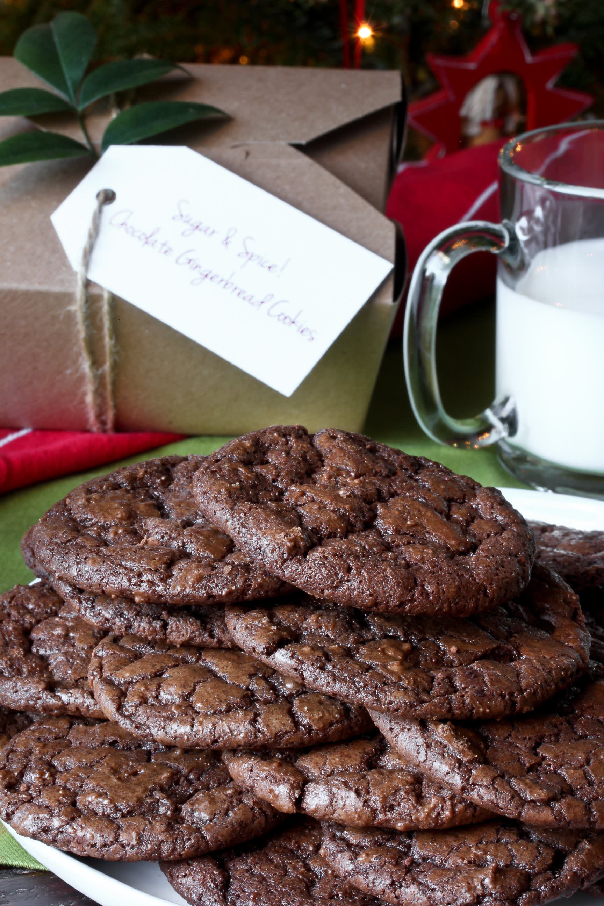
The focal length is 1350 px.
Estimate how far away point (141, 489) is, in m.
0.38
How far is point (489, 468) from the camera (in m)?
0.49
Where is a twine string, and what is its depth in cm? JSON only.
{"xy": [85, 331], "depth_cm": 46.1}
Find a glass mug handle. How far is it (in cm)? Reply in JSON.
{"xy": [426, 334], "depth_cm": 46.0}
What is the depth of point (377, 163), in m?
0.47
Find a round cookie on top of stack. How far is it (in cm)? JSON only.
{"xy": [367, 521], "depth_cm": 34.8}
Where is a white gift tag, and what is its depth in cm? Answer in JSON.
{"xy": [220, 259], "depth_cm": 45.4}
